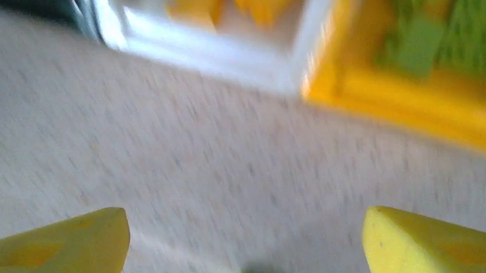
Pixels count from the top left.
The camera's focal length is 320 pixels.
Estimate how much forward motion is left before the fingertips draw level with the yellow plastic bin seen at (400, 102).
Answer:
80 millimeters more.
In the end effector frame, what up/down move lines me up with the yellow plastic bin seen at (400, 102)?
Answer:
Should be 2 millimeters up.
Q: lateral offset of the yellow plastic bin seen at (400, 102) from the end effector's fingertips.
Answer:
Roughly 82 millimeters to the right for the yellow plastic bin seen at (400, 102).
